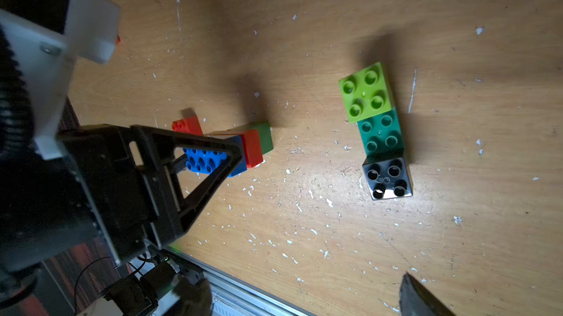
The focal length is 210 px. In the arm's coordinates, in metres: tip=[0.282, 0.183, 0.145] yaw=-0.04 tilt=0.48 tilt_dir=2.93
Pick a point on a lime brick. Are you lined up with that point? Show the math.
Lime brick: pixel (366, 92)
Going straight down, the gripper lands at: (365, 175)
Error right in the image: about -0.001 m
Error up in the image: about 0.075 m
Image right, in the arm's axes = (cos(yaw), sin(yaw)) = (cos(-0.04), sin(-0.04)) = (0.999, -0.040)
Image up, in the arm's axes = (-sin(yaw), cos(yaw)) = (0.040, 0.999)
Move = error right * image right + error up * image up = -0.001 * (0.999, -0.040) + 0.075 * (0.040, 0.999) = (0.002, 0.075) m
New position = tip + move = (0.282, 0.183) + (0.002, 0.075) = (0.284, 0.258) m
Distance to move = sqrt(0.002^2 + 0.075^2) = 0.075 m
Lined up (within 0.02 m)? 0.075 >= 0.02, so no
